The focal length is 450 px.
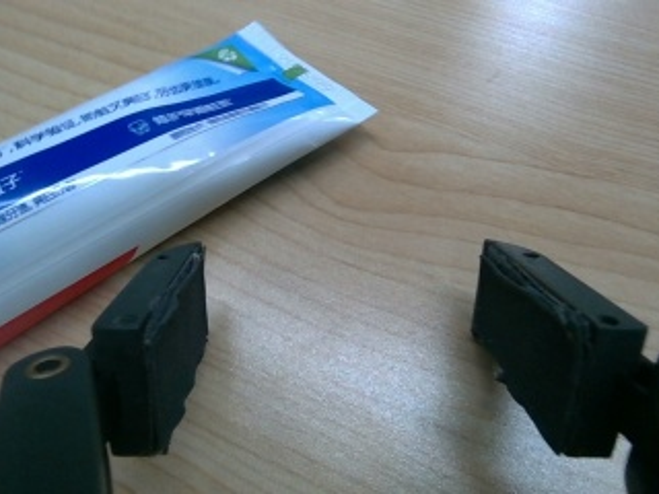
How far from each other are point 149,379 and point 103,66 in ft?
0.449

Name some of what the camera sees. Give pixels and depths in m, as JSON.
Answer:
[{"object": "tube", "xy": [73, 194], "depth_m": 0.094}]

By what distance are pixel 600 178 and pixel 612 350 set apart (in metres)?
0.088

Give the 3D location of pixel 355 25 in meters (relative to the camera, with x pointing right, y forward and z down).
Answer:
(0.009, 0.168, -0.083)

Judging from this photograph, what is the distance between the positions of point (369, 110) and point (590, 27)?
9.8 centimetres

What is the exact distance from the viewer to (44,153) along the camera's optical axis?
0.317 feet

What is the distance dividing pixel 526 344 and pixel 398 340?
3.5cm

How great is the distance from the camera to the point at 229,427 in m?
0.096

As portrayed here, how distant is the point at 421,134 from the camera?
5.55 inches

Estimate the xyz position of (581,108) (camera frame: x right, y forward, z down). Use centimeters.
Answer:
(8.1, 14.8, -4.5)

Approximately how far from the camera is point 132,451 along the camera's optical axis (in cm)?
6.4

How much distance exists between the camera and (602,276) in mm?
118

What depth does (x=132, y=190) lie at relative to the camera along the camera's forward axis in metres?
0.100

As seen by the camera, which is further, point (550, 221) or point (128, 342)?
point (550, 221)

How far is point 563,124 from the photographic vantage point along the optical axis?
0.144 m

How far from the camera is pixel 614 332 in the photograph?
0.207 feet

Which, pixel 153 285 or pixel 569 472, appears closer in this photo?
pixel 153 285

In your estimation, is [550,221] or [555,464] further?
[550,221]
